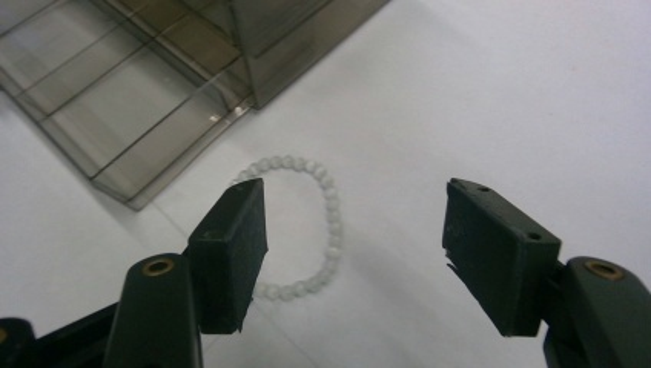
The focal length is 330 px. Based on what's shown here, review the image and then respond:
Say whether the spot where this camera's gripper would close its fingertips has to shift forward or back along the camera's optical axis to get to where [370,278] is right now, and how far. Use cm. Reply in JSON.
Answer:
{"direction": "forward", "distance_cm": 3.0}

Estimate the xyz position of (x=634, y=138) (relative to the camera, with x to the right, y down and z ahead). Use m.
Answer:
(0.163, -0.024, 0.174)

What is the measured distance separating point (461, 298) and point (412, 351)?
3.1 centimetres

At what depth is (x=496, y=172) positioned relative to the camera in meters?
0.164

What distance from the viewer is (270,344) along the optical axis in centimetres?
13.2

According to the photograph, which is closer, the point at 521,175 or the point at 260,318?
the point at 260,318

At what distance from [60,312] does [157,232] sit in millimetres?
48

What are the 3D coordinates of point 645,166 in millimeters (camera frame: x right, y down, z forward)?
(163, -9, 168)

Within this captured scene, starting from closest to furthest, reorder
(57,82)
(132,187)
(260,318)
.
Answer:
(260,318) < (132,187) < (57,82)

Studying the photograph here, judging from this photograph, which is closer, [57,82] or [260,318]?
[260,318]

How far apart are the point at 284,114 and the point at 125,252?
0.100 metres

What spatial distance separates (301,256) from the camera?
0.479 feet

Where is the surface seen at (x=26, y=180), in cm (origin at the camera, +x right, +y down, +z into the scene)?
(-14.4, -0.2, 16.0)

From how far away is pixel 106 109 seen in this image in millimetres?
177

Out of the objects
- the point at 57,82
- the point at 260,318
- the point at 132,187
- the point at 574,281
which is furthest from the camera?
the point at 57,82

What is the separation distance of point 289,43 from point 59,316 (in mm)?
154

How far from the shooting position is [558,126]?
0.176 meters

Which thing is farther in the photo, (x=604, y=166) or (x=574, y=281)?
(x=604, y=166)

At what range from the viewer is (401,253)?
0.147 meters

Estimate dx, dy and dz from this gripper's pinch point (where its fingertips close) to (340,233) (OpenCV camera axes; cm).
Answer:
(-0.2, 1.4, 3.7)

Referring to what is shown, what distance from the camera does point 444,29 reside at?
0.663 ft

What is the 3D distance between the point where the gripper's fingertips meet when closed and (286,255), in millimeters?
48

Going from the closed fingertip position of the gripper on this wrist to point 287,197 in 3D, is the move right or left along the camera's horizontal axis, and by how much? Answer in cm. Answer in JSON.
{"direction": "left", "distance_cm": 2.6}

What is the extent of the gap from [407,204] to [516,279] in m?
0.088

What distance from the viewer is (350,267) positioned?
5.70 inches

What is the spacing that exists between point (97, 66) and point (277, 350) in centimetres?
18.2

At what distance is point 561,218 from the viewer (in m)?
0.156
